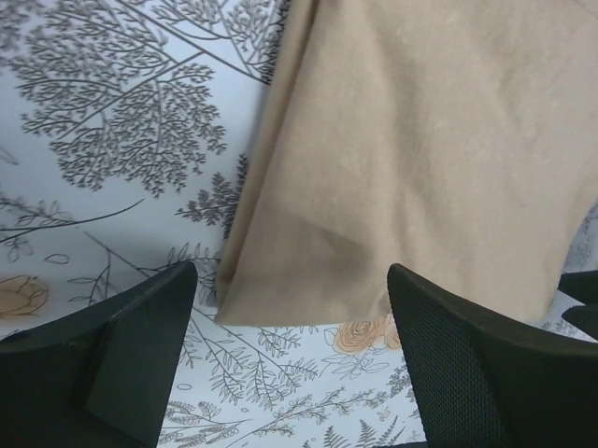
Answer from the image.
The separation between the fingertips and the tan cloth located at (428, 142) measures 7.9 cm.
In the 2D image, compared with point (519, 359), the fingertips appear higher.
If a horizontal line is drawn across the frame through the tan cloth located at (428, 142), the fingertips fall below it.
